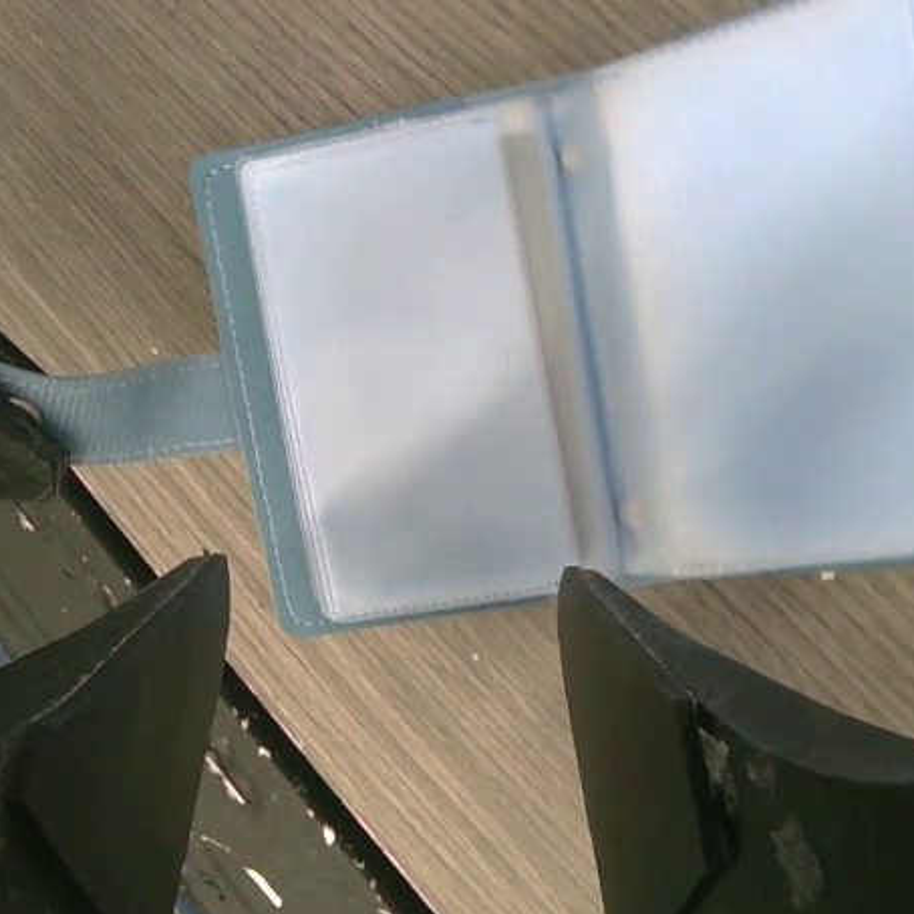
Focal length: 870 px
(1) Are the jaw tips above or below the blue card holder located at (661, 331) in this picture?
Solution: below
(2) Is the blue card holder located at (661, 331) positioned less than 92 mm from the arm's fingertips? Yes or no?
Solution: yes
